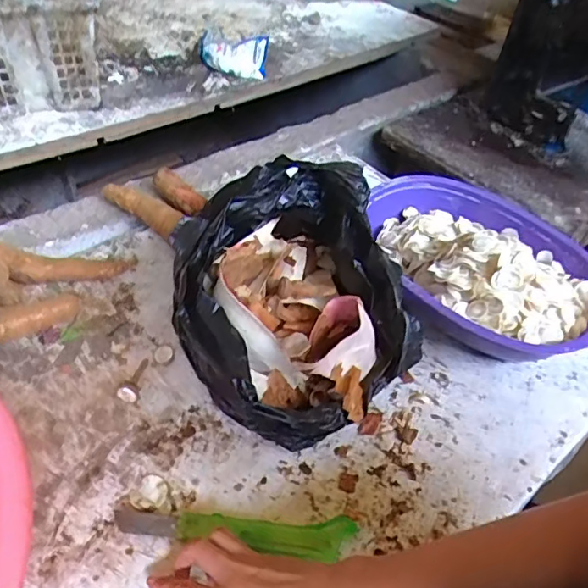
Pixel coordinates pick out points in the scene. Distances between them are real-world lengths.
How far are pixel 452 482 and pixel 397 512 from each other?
0.061m

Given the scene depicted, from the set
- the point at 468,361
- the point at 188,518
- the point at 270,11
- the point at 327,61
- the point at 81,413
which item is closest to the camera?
the point at 188,518

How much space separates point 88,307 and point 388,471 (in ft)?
1.239

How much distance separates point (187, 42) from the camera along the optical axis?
1.038 m

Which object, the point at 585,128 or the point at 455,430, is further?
the point at 585,128

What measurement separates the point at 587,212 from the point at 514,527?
55.6cm

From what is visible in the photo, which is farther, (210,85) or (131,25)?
(131,25)

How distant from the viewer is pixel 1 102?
0.780m

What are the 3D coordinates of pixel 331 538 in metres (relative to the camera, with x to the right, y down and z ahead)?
(0.030, 0.197, 0.424)

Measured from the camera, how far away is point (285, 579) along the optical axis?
342 mm

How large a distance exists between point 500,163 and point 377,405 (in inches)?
19.20

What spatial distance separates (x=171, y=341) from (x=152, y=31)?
787 millimetres

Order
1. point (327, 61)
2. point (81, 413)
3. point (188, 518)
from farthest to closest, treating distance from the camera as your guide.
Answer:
point (327, 61) > point (81, 413) > point (188, 518)

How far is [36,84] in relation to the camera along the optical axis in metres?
0.783

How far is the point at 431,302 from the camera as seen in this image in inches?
21.02

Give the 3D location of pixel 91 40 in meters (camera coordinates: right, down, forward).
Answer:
(-0.292, -0.365, 0.756)

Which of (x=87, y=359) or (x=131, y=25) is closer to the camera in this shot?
(x=87, y=359)

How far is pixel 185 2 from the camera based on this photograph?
1197mm

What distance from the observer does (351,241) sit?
530 millimetres

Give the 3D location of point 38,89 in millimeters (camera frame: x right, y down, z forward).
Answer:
(-383, -307, 789)

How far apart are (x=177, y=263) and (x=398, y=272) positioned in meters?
0.226

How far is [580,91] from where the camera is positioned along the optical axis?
880 mm

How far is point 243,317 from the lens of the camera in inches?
18.84
